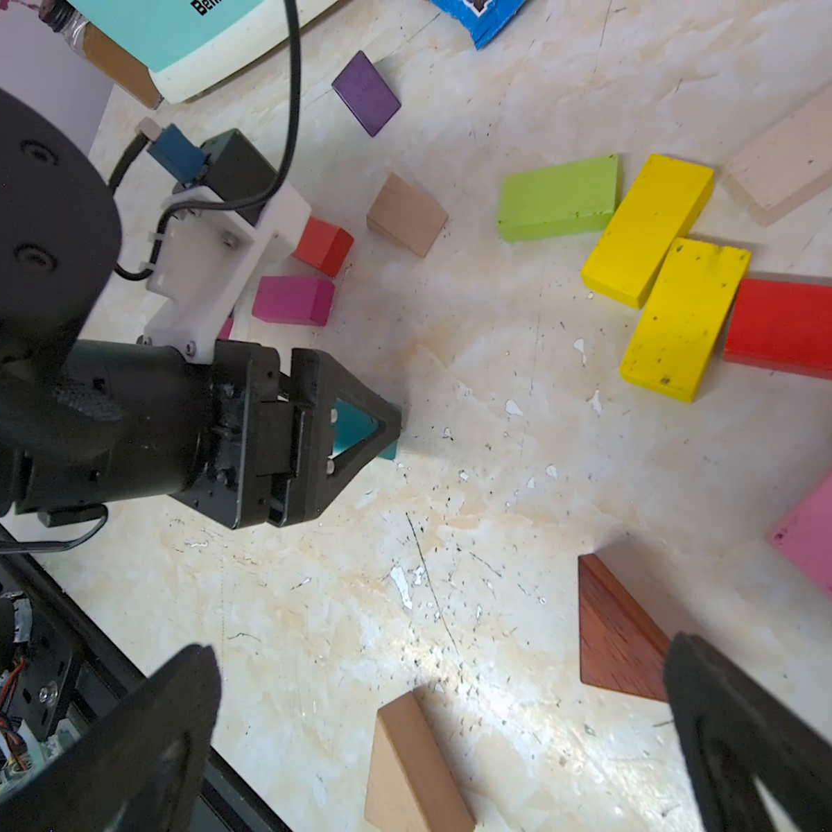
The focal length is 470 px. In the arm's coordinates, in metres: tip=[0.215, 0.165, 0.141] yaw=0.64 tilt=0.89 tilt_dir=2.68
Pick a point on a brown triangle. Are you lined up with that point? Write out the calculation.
Brown triangle: at (614, 635)
Spot straight below the gripper: (569, 617)
Gap right in the image ≈ 0.016 m
Gap up in the image ≈ -0.005 m
Image right, in the arm's axes = (cos(yaw), sin(yaw)) = (cos(0.64), sin(0.64)) = (0.802, 0.597)
Image up, in the arm's axes = (-sin(yaw), cos(yaw)) = (-0.597, 0.802)
Move = gap right × image right + gap up × image up = 0.016 × (0.802, 0.597) + (-0.005) × (-0.597, 0.802) = (0.016, 0.006) m
New position = tip + move = (0.215, 0.165) + (0.016, 0.006) = (0.231, 0.171) m
Length of the move = √(0.016² + 0.006²) = 0.017 m
Lined up (within 0.02 m)? 0.017 < 0.02, so yes
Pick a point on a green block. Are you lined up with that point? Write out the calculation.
Green block: at (557, 196)
Spot straight below the gripper: (569, 617)
Gap right in the image ≈ 0.005 m (as if seen from straight overhead; perspective puts the point's pixel left of the landing spot)
Gap up in the image ≈ 0.183 m
Image right, in the arm's axes = (cos(yaw), sin(yaw)) = (cos(0.64), sin(0.64)) = (0.802, 0.597)
Image up, in the arm's axes = (-sin(yaw), cos(yaw)) = (-0.597, 0.802)
Move = gap right × image right + gap up × image up = 0.005 × (0.802, 0.597) + 0.183 × (-0.597, 0.802) = (-0.105, 0.150) m
New position = tip + move = (0.215, 0.165) + (-0.105, 0.150) = (0.110, 0.315) m
Length of the move = √((-0.105)² + 0.150²) = 0.183 m
Lined up (within 0.02 m)? 0.183 ≥ 0.02, so no
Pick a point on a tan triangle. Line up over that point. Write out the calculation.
Tan triangle: at (410, 769)
Spot straight below the gripper: (569, 617)
Gap right in the image ≈ -0.074 m
Gap up in the image ≈ -0.061 m
Image right, in the arm's axes = (cos(yaw), sin(yaw)) = (cos(0.64), sin(0.64)) = (0.802, 0.597)
Image up, in the arm's axes = (-sin(yaw), cos(yaw)) = (-0.597, 0.802)
Move = gap right × image right + gap up × image up = -0.074 × (0.802, 0.597) + (-0.061) × (-0.597, 0.802) = (-0.023, -0.093) m
New position = tip + move = (0.215, 0.165) + (-0.023, -0.093) = (0.192, 0.072) m
Length of the move = √((-0.023)² + (-0.093)²) = 0.096 m
Lined up before moving (within 0.02 m)? 0.096 ≥ 0.02, so no
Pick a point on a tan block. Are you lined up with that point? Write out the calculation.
Tan block: at (828, 136)
Spot straight below the gripper: (569, 617)
Gap right in the image ≈ 0.112 m
Gap up in the image ≈ 0.169 m
Image right, in the arm's axes = (cos(yaw), sin(yaw)) = (cos(0.64), sin(0.64)) = (0.802, 0.597)
Image up, in the arm's axes = (-sin(yaw), cos(yaw)) = (-0.597, 0.802)
Move = gap right × image right + gap up × image up = 0.112 × (0.802, 0.597) + 0.169 × (-0.597, 0.802) = (-0.011, 0.202) m
New position = tip + move = (0.215, 0.165) + (-0.011, 0.202) = (0.204, 0.367) m
Length of the move = √((-0.011)² + 0.202²) = 0.202 m
Lined up (within 0.02 m)? 0.202 ≥ 0.02, so no
